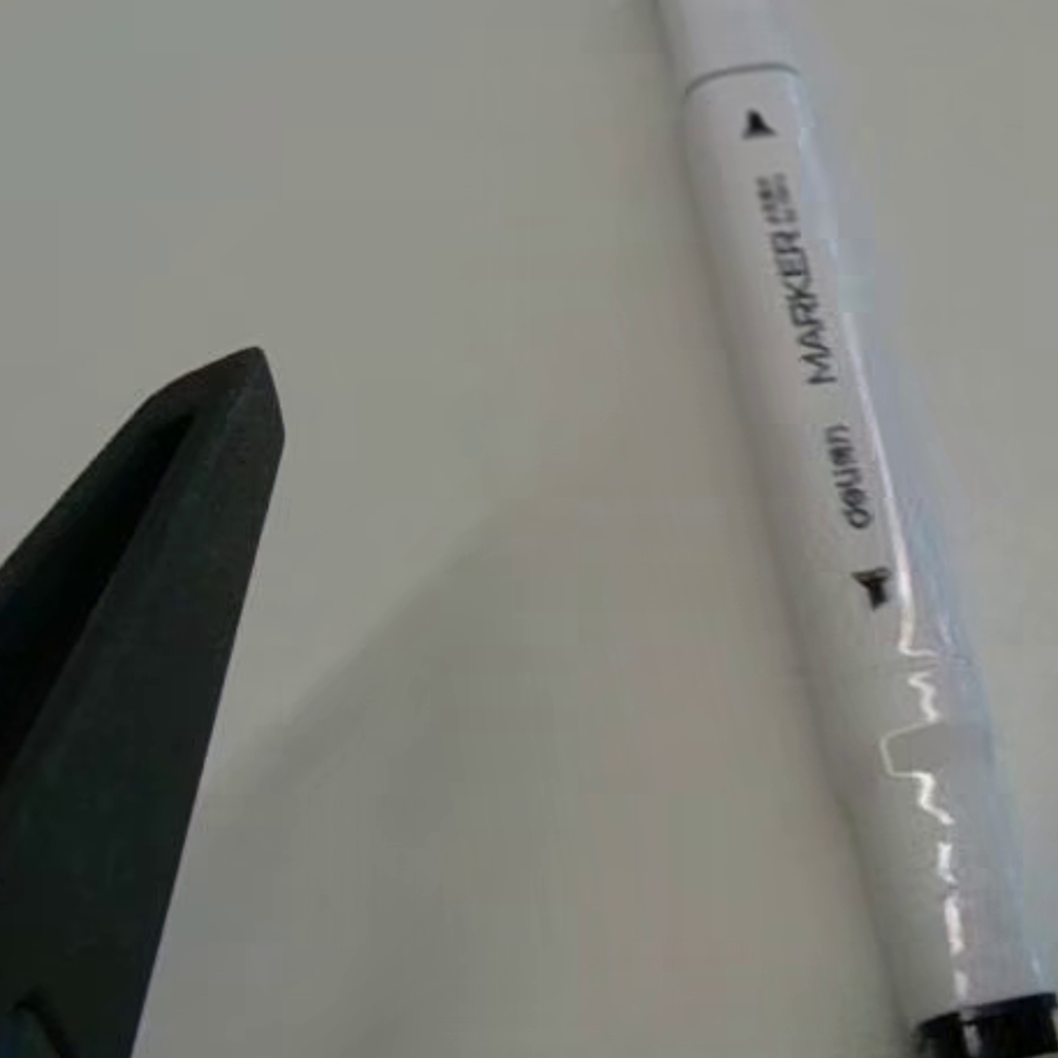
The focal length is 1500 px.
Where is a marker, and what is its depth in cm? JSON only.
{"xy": [897, 688], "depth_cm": 14.7}
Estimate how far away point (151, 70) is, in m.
0.209
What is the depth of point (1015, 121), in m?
0.200
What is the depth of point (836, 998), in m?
0.144
